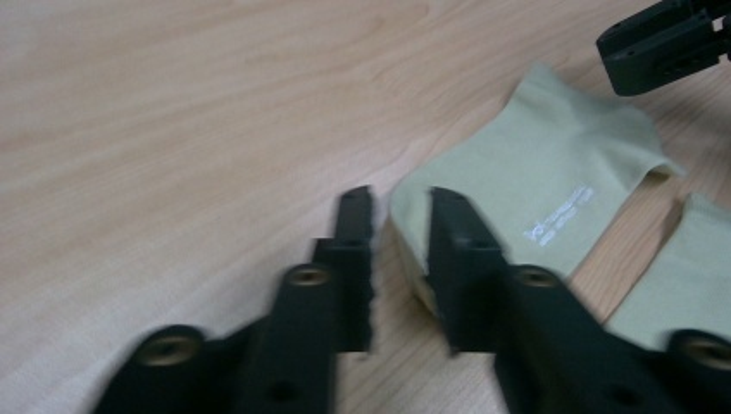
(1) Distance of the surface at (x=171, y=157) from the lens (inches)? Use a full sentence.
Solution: The range from the camera to the surface at (x=171, y=157) is 6.4 inches.
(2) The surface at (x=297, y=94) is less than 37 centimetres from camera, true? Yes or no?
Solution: yes
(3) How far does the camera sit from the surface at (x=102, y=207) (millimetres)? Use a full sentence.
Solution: The depth of the surface at (x=102, y=207) is 144 millimetres.
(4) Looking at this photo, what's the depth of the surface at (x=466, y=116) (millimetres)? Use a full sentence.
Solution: From the lens, the surface at (x=466, y=116) is about 206 millimetres away.
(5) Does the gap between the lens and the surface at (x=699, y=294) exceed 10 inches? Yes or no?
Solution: no
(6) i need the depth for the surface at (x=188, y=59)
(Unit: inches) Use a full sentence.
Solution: Along the camera's viewing axis, the surface at (x=188, y=59) is 7.8 inches out.
